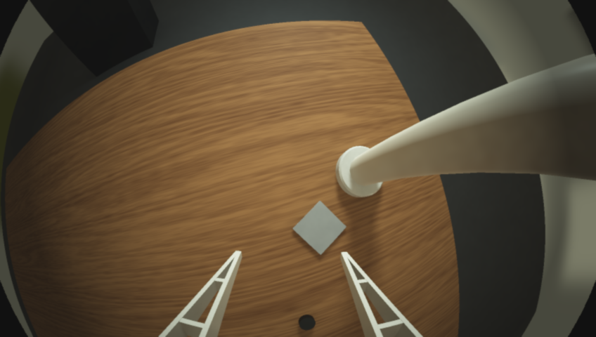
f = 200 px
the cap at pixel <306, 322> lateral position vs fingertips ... Right: 22 mm.
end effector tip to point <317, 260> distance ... 218 mm.
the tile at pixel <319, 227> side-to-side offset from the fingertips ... Right: 44 mm.
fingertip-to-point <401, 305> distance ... 369 mm.
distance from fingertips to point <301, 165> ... 229 mm.
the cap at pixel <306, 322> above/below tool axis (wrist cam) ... Down: 234 mm.
